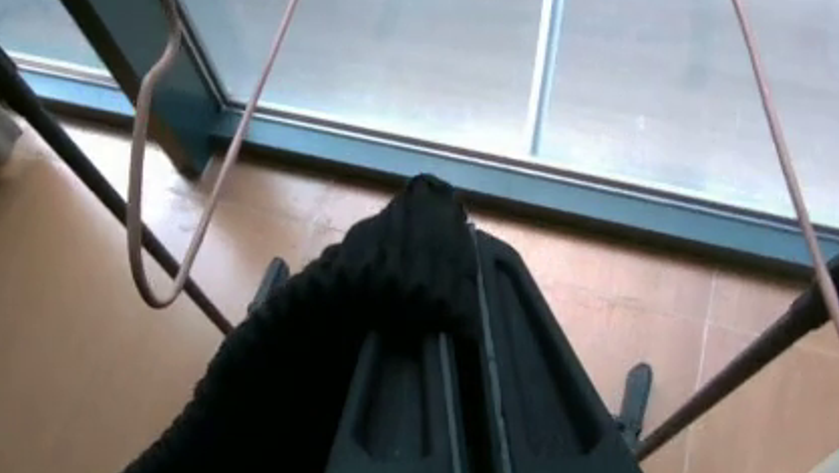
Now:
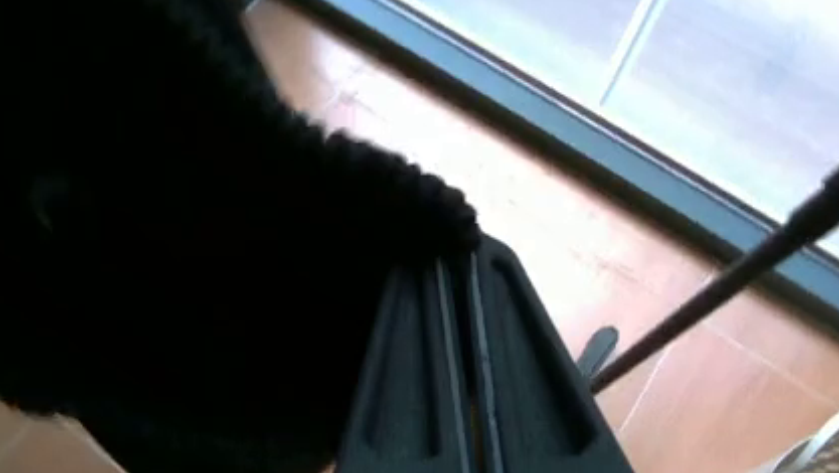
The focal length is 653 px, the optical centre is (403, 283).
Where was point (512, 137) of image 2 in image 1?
[484, 213]
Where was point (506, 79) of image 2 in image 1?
[460, 163]
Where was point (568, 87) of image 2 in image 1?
[519, 151]
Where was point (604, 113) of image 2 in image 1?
[561, 164]
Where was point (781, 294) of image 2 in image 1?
[783, 275]
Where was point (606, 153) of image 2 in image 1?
[577, 201]
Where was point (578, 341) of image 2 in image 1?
[614, 389]
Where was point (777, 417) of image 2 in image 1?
[825, 393]
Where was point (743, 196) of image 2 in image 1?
[715, 197]
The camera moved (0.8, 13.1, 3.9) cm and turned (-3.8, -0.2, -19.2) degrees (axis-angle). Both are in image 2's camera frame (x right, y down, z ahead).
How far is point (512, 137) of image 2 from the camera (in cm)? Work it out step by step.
In image 1: (484, 213)
Lens distortion: small
With the camera's turn undone = (484, 213) rotated by (3.8, 0.2, 19.2) degrees = (513, 201)
Disparity in y = 201 - 137 = 64 px
Pixels from centre = 201 - 283 = -82 px
Depth = (focal length * move down - pixels from centre * move ahead) / disparity = (653 * 13.1 - (-82) * 3.9) / 64 = (8554.3 - (-319.8)) / 64 = 8874.1 / 64 = 138.7 cm
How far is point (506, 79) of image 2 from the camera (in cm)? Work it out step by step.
In image 1: (460, 163)
Lens distortion: small
With the camera's turn undone = (460, 163) rotated by (3.8, 0.2, 19.2) degrees = (507, 145)
Disparity in y = 145 - 79 = 66 px
Pixels from centre = 145 - 283 = -138 px
Depth = (focal length * move down - pixels from centre * move ahead) / disparity = (653 * 13.1 - (-138) * 3.9) / 66 = (8554.3 - (-538.2)) / 66 = 9092.5 / 66 = 137.8 cm
